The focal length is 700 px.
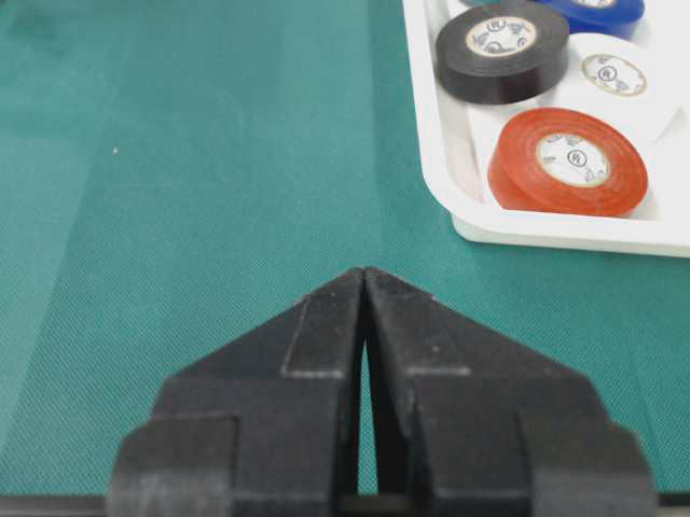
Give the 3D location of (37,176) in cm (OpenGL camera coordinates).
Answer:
(-13.5, 4.1, -31.2)

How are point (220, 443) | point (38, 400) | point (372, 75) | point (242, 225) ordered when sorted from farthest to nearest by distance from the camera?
point (372, 75) → point (242, 225) → point (38, 400) → point (220, 443)

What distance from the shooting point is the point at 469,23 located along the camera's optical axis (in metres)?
0.39

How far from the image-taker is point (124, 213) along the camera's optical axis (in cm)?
30.5

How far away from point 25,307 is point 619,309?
0.803ft

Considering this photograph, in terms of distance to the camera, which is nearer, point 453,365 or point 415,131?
point 453,365

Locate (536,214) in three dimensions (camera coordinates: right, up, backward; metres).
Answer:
(0.082, 0.022, -0.291)

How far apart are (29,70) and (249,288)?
17.5 centimetres

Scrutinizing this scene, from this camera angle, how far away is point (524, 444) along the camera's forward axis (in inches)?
3.09

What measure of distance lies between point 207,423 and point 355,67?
33.0cm

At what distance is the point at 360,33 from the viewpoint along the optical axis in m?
0.41

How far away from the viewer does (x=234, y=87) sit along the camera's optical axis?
1.195ft

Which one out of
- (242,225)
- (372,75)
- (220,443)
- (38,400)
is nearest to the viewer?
(220,443)

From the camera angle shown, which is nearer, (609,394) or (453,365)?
(453,365)

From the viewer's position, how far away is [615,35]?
419mm

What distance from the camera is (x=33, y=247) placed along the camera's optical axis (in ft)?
0.95

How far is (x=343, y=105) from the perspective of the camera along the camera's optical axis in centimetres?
36.6

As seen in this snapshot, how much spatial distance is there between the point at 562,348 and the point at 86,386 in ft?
0.61

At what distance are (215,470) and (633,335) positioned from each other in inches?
10.16

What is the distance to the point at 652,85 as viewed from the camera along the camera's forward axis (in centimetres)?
37.0

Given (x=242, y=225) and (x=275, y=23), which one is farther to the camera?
(x=275, y=23)

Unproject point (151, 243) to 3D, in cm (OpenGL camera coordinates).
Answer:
(-8.0, 1.0, -29.6)

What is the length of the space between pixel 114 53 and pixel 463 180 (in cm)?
19.5
